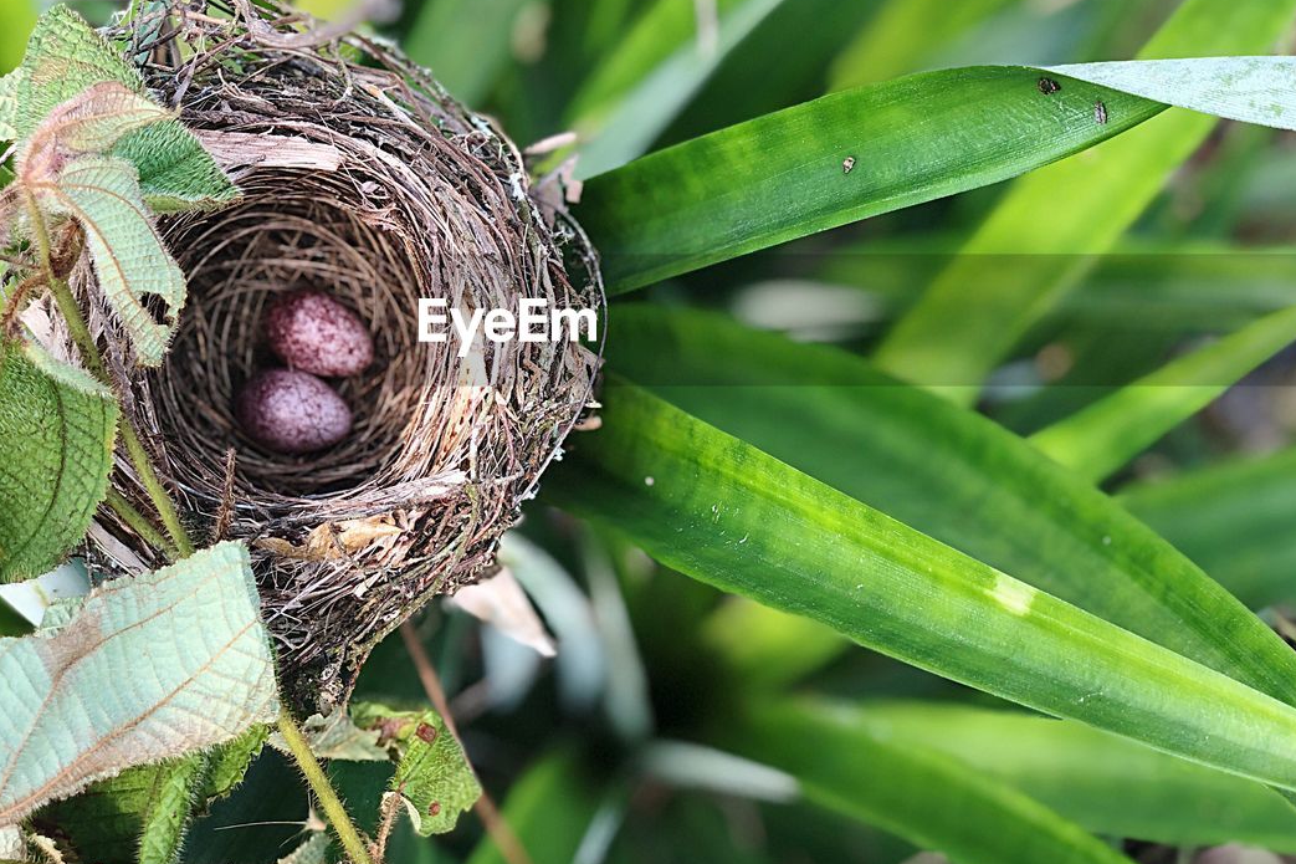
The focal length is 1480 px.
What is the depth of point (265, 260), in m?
0.311
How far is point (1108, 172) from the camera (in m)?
0.297
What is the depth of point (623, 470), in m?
0.241
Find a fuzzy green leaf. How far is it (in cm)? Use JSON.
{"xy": [106, 694], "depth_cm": 18.8}
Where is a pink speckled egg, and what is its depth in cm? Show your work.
Position in the image: (293, 410)
Edges: (239, 398), (352, 425)
Size in the image = sqrt((352 - 239)^2 + (425 - 398)^2) = 116 px
Real size: about 2.4 cm
Distance from the camera = focal length * real size / size in the image = 1480 * 2.4 / 116 = 30.6 cm
